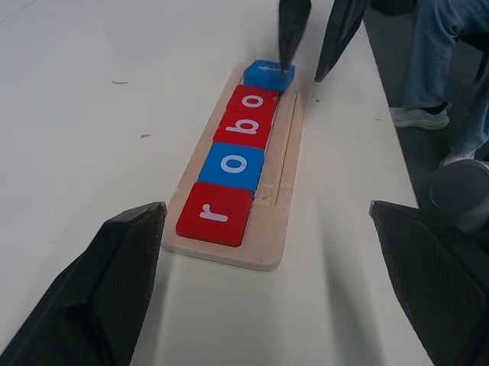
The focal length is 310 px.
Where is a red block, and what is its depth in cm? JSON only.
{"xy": [215, 213], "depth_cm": 14.9}
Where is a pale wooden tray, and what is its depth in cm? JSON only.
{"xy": [260, 252], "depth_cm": 14.5}
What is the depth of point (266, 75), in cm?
22.7
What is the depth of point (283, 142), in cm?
19.6
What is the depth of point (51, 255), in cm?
14.6
